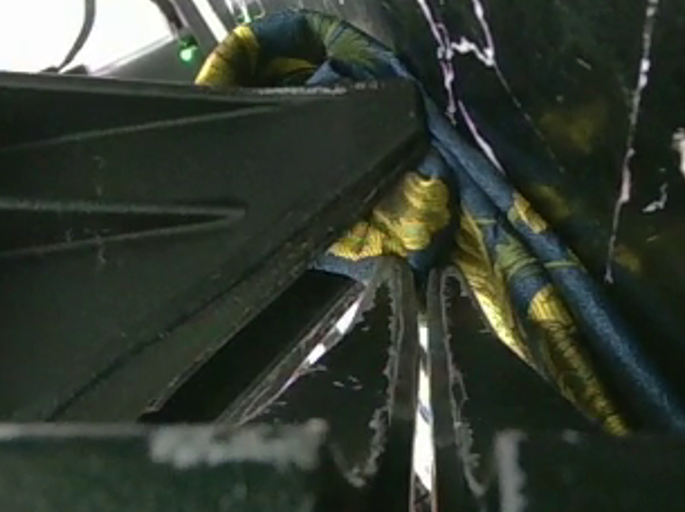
Is the spot at pixel (394, 400) farther from the camera than the spot at pixel (594, 306), or is it the other way around? Tell me briefly. Answer: The spot at pixel (594, 306).
Estimate depth: the spot at pixel (490, 144). Tell me briefly. Answer: 13.2 cm from the camera.
Along the viewing direction, how far away is the spot at pixel (160, 369)? Tell me briefly. Answer: 12.7 cm from the camera.
Not the pixel distance, the real one: how far is the spot at pixel (674, 64) from the spot at pixel (490, 144)? Tell me briefly. Answer: Somewhere around 6.1 cm.
So how far away from us is the spot at pixel (126, 281) in this picture? Tell me briefly. Answer: Maybe 13.1 cm.
Which is nearest the camera out of the spot at pixel (674, 64) and the spot at pixel (241, 297)? Tell me briefly. Answer: Closer: the spot at pixel (674, 64)
